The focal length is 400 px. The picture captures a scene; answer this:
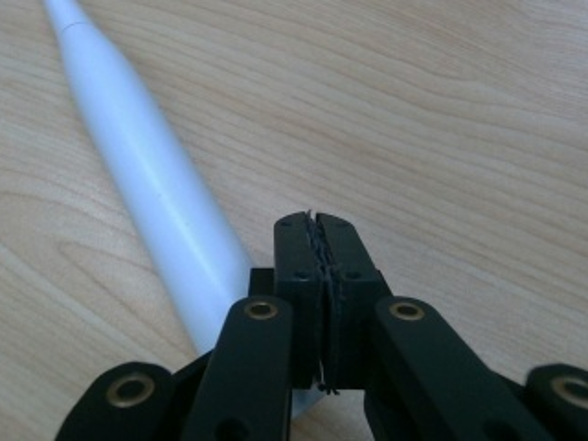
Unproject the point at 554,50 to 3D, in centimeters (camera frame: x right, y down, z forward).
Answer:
(11.0, -7.2, 17.4)

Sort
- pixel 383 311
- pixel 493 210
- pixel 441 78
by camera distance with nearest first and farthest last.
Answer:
pixel 383 311
pixel 493 210
pixel 441 78

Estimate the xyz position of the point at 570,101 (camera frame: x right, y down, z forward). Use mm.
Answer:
(110, -47, 163)

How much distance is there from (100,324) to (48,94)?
0.094 m

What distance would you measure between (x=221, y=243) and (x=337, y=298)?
42mm

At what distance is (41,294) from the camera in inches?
4.73

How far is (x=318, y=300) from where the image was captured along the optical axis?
3.14 inches

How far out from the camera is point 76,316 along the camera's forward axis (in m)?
0.118

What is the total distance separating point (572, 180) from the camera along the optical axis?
14.8 centimetres

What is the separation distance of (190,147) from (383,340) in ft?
0.340

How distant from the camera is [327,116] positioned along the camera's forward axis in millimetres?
153

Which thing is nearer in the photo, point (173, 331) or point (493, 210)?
point (173, 331)

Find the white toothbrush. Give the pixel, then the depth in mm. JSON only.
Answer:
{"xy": [155, 184], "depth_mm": 121}

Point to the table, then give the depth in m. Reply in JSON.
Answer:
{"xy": [484, 118], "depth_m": 0.157}

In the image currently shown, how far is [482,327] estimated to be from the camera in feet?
0.411

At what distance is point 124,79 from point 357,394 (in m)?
0.128

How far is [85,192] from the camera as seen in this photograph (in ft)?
0.442

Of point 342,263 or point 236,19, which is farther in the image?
point 236,19

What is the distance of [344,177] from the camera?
14.3 centimetres
